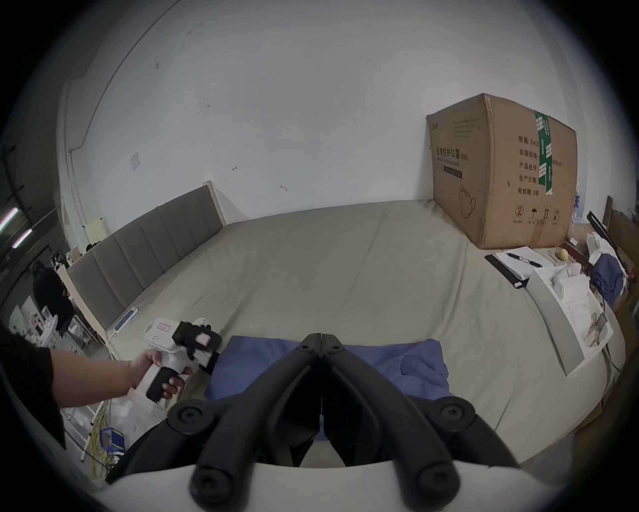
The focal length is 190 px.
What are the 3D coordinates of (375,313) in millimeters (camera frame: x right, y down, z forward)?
(121, 123, 387)

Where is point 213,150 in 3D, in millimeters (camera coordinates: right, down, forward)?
(-772, -772, 1105)

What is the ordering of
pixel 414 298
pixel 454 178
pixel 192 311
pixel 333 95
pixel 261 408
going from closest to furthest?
pixel 261 408 < pixel 414 298 < pixel 192 311 < pixel 454 178 < pixel 333 95

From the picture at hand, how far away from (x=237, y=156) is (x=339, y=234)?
940mm

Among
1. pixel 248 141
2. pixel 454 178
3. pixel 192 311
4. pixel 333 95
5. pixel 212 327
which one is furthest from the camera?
pixel 248 141

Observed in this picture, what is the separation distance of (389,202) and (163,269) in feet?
4.464

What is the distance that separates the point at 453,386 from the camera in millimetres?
207

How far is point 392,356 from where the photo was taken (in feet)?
0.921

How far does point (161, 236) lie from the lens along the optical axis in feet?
2.786

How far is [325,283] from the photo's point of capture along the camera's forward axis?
51.2 centimetres

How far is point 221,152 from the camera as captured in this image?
1.106 meters

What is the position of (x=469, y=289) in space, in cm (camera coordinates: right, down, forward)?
(36.6, 8.1, 36.5)

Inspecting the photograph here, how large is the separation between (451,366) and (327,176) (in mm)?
1083

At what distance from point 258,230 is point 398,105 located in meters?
1.066

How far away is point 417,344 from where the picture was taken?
0.279 m

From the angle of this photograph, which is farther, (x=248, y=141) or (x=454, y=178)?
(x=248, y=141)

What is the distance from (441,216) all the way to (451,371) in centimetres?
71.9

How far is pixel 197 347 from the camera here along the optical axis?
25.3 centimetres

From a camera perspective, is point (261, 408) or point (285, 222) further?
point (285, 222)

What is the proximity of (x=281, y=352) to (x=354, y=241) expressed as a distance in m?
0.469

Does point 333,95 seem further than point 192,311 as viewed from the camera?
Yes

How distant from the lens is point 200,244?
1143mm

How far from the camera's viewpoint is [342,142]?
94.6 cm
